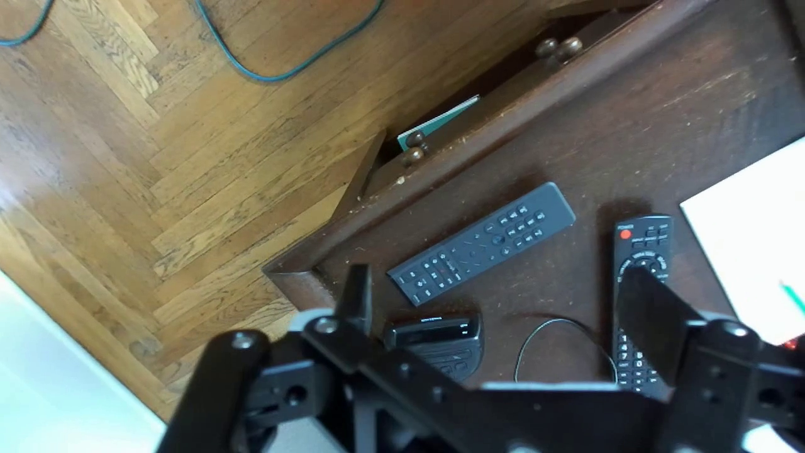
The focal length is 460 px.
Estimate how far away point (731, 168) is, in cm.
39.5
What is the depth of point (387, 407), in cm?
8.8
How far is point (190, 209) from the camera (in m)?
1.208
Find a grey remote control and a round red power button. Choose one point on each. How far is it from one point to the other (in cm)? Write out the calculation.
Grey remote control: pixel (481, 245), depth ≈ 41.3 cm
Round red power button: pixel (626, 234), depth ≈ 39.9 cm
Offset across the image ≈ 12.3 cm
Depth offset = 41.3 - 39.9 = 1.4 cm
Straight-line distance = sqrt(offset across the image^2 + depth offset^2) = sqrt(12.3^2 + 1.4^2) = 12.4 cm
